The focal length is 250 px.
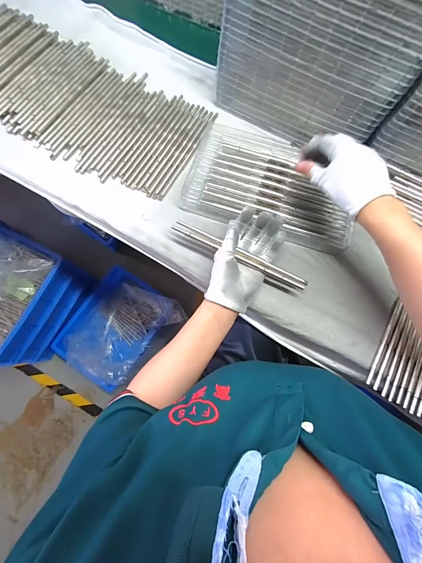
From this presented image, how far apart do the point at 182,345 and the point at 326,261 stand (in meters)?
0.27

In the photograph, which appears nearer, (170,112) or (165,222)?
(165,222)

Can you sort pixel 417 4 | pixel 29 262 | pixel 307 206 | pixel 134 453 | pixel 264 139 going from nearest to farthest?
pixel 134 453 < pixel 417 4 < pixel 307 206 < pixel 264 139 < pixel 29 262

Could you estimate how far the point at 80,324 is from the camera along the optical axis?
39.95 inches

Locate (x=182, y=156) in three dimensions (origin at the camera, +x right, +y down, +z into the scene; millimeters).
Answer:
(-50, -222, 445)

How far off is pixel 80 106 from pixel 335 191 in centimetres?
47.2

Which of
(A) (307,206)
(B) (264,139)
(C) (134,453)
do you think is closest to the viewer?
(C) (134,453)

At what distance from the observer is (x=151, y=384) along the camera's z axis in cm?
34.8

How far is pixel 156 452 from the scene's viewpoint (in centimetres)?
20.0

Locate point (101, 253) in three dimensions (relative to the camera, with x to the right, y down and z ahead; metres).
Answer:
(-0.452, -0.114, 1.027)

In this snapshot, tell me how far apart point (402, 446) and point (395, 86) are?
429 mm

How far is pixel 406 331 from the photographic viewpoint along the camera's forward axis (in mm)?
372

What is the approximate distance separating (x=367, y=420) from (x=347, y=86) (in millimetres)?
433

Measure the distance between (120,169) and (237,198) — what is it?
8.24 inches

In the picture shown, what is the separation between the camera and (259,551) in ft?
0.46

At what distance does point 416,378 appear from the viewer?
0.36 m

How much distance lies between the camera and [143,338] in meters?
1.07

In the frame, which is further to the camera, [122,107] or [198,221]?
[122,107]

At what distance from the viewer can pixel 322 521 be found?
151 millimetres

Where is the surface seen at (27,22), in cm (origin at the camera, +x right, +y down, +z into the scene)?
(-34.8, -49.1, 47.4)

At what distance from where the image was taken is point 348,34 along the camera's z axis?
31.4 centimetres

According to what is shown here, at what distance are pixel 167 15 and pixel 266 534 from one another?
0.86 m

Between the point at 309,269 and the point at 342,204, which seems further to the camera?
the point at 309,269
